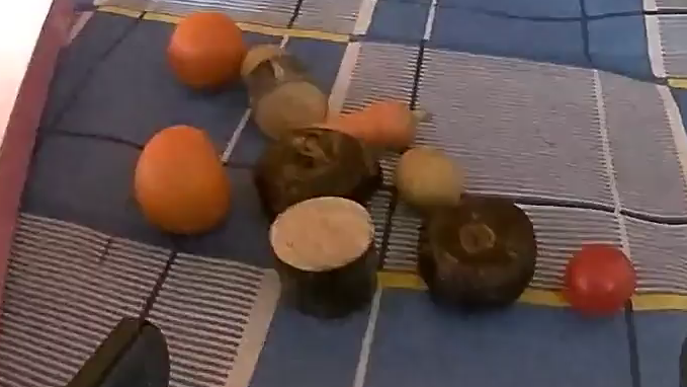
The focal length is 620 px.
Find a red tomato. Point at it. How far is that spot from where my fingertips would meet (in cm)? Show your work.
Where the fingertips would meet: at (427, 309), depth ≈ 12.9 cm
Red tomato: at (599, 279), depth ≈ 20.5 cm
Forward = object depth - fingertip depth = 20.5 - 12.9 = 7.6 cm
Right of the fingertips ≈ 6.0 cm
Down from the fingertips ≈ 1.2 cm
Straight-line distance = √(forward² + right² + down²) = √(7.6² + 6.0² + 1.2²) = 9.8 cm
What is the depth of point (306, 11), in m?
0.353
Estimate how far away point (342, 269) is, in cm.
19.1
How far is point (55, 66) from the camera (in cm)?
29.7
